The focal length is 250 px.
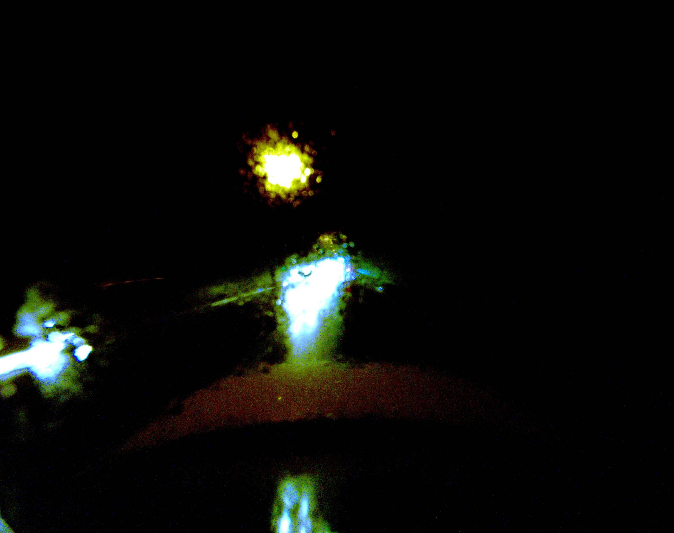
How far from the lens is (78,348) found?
2601mm

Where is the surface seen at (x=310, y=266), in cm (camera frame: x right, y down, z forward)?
(-273, 12, 2165)

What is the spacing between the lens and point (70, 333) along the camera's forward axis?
261cm

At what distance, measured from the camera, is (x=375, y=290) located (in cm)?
1590

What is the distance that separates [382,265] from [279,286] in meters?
10.1

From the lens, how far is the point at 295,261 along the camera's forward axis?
21565 mm

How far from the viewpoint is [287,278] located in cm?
2132

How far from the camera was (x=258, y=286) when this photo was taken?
18.9 metres

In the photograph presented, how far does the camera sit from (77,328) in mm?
2666

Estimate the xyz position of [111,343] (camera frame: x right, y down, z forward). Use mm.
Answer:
(-2561, 856, 2803)

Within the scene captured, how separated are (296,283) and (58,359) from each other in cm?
1897

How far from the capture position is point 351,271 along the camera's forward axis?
130ft

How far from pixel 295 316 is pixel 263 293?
848 centimetres

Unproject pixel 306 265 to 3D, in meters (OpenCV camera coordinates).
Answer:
(-3.05, 0.06, 21.71)

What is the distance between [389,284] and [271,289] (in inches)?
331

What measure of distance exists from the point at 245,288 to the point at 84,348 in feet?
48.4

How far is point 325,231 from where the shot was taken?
975 inches
